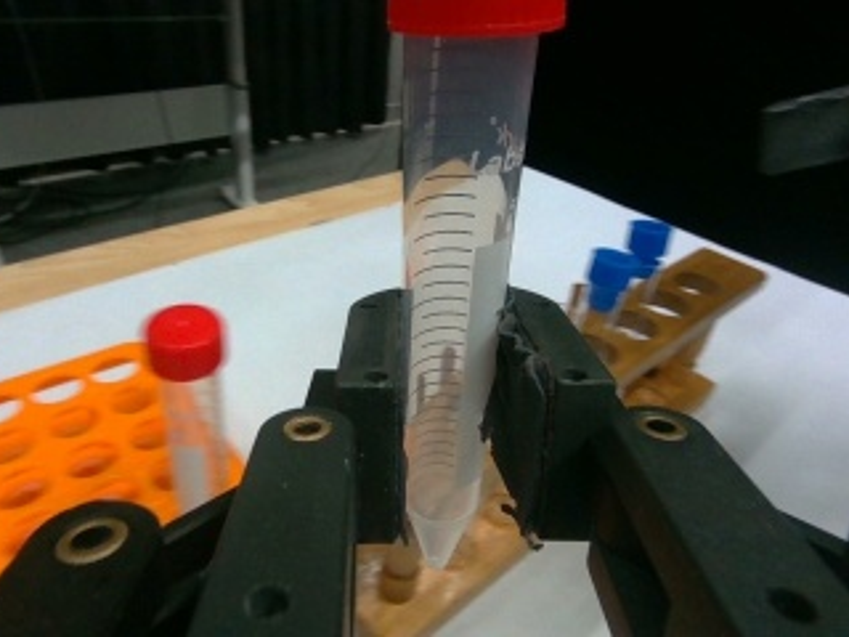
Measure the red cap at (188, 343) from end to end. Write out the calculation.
Real size ≈ 1.8 cm
Edges: (147, 343), (221, 343)
Apparent size = 221 - 147 = 74 px
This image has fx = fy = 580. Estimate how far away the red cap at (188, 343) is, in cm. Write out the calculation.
Distance = focal length × real size / apparent size = 580 × 1.8 / 74 = 14.1 cm
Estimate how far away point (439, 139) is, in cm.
6.5
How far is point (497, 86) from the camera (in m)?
0.06
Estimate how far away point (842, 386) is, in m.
0.36
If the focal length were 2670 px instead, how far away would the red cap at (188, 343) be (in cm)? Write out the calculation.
Distance = focal length × real size / apparent size = 2670 × 1.8 / 74 = 64.9 cm
